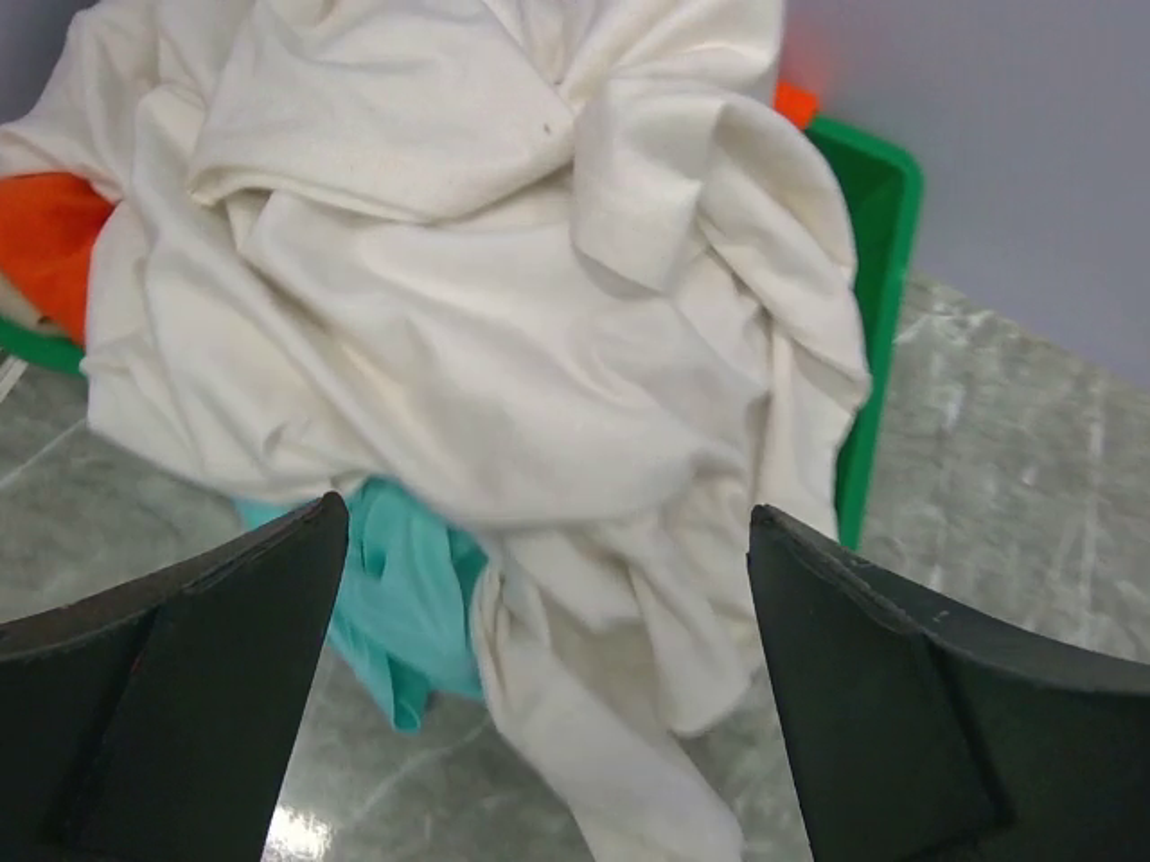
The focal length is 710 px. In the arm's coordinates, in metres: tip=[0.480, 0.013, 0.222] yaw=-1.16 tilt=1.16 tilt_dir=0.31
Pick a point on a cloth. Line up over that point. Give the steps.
Cloth: pixel (509, 259)
Going straight down, the gripper lands at: (491, 561)
Error right in the image ≈ -0.002 m
Error up in the image ≈ 0.097 m
Image right, in the arm's axes = (cos(yaw), sin(yaw)) = (cos(-1.16), sin(-1.16)) = (0.399, -0.917)
Image up, in the arm's axes = (-sin(yaw), cos(yaw)) = (0.917, 0.399)
Move = error right * image right + error up * image up = -0.002 * (0.399, -0.917) + 0.097 * (0.917, 0.399) = (0.088, 0.041) m
Goal = tip + move = (0.480, 0.013) + (0.088, 0.041) = (0.568, 0.054) m
Length of the move = sqrt(0.088^2 + 0.041^2) = 0.097 m
Lined up already (within 0.02 m)? 0.097 >= 0.02, so no
